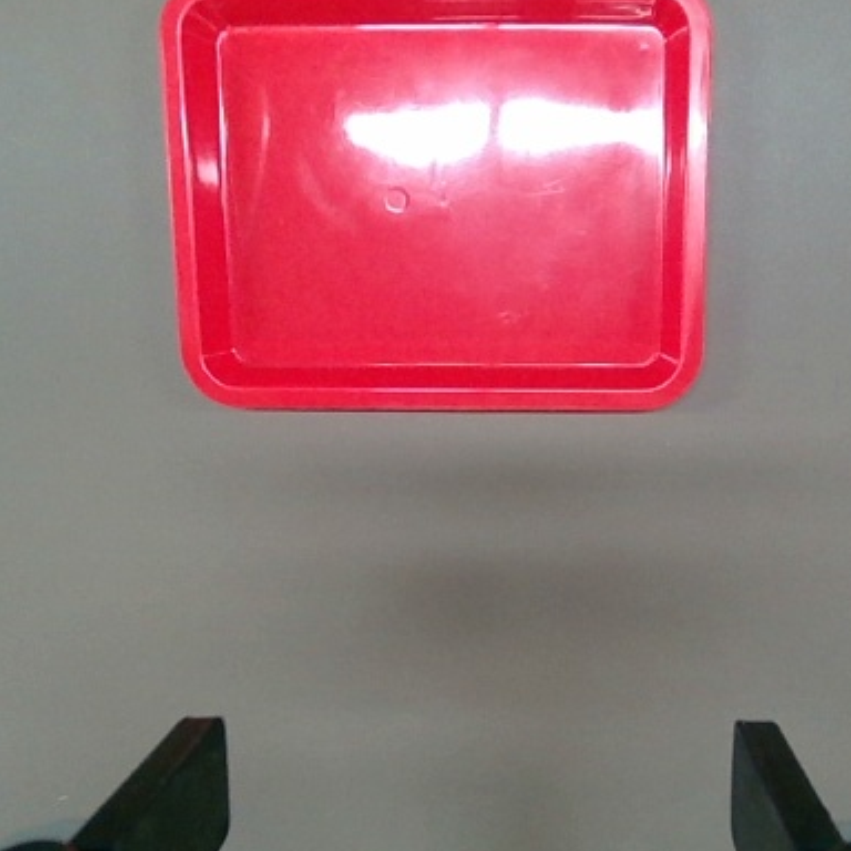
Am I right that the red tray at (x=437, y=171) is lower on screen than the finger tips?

no

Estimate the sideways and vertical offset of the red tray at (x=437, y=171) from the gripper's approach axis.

left 5.4cm and up 18.4cm

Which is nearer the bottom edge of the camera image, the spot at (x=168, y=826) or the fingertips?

the spot at (x=168, y=826)

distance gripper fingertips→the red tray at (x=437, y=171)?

44.9cm

